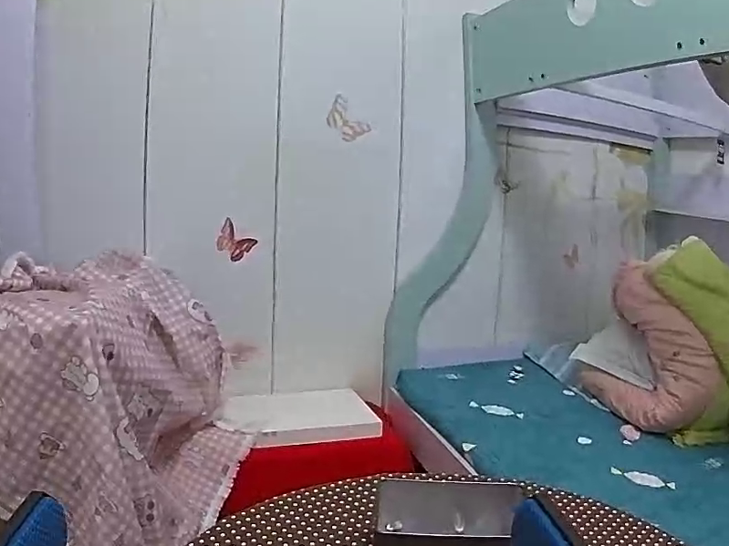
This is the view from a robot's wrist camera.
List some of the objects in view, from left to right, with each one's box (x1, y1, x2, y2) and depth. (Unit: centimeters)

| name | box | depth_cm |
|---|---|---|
| white flat box | [218, 389, 383, 448] | 164.4 |
| pink pillow | [579, 262, 723, 433] | 122.1 |

